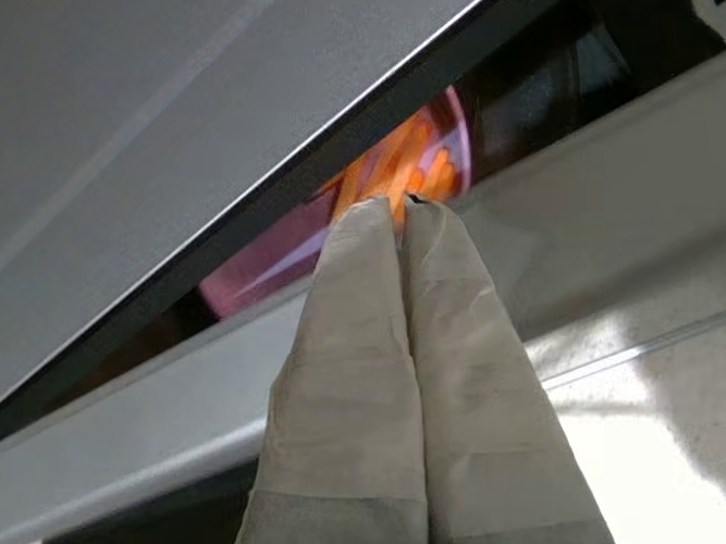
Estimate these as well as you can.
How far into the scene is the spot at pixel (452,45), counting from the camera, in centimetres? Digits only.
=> 15.1
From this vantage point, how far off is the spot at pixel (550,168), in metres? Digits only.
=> 0.143
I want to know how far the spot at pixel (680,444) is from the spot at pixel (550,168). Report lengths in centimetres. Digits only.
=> 29.6
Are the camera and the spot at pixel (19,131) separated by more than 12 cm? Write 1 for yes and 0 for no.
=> 1
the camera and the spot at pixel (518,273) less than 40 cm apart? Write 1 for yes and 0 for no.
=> 1
